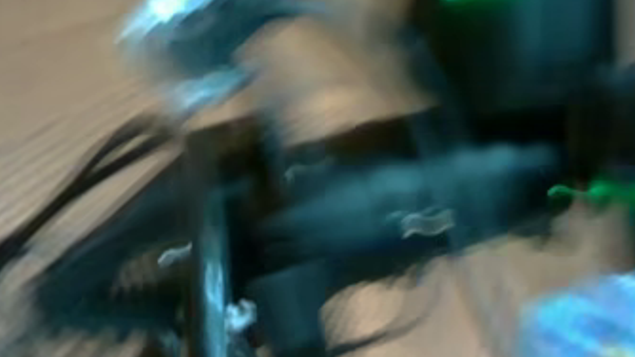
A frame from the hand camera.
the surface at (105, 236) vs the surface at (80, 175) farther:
The surface at (80, 175).
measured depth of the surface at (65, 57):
56.8 centimeters.
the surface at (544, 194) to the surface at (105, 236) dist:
15.4 centimeters.
